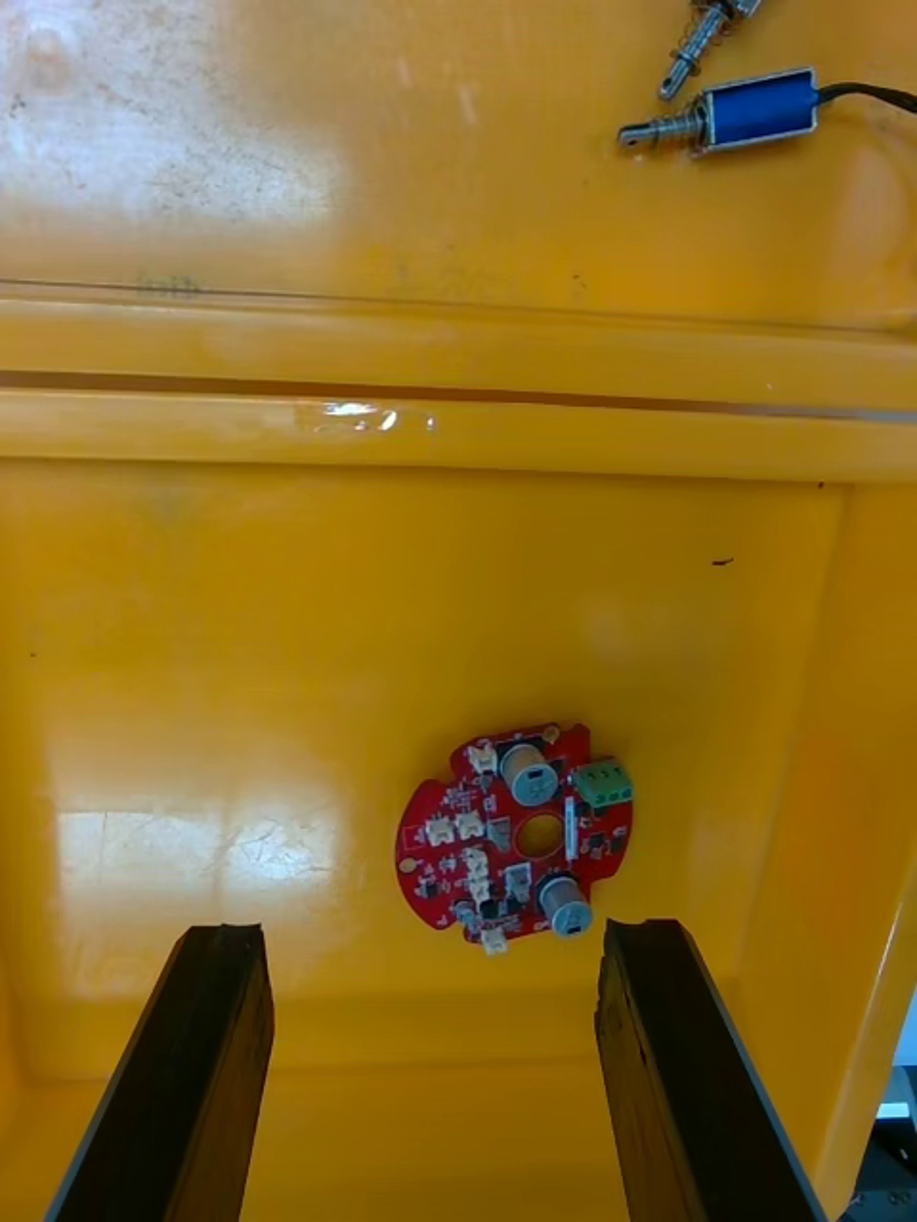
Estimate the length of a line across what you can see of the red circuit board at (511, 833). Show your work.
Real span ~ 8.6 cm
Edge pixels: (418, 916), (593, 761)
Span in the image = sqrt((593 - 418)**2 + (916 - 761)**2) = 234 px
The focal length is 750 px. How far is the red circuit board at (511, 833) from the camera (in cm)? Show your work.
Distance = focal length * real span / span in the image = 750 * 8.6 / 234 = 27.6 cm
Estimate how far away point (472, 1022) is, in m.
0.313
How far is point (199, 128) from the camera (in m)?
0.200
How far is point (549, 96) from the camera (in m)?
0.204
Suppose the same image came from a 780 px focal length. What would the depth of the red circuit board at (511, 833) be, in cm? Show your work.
Distance = focal length * real span / span in the image = 780 * 8.6 / 234 = 28.7 cm
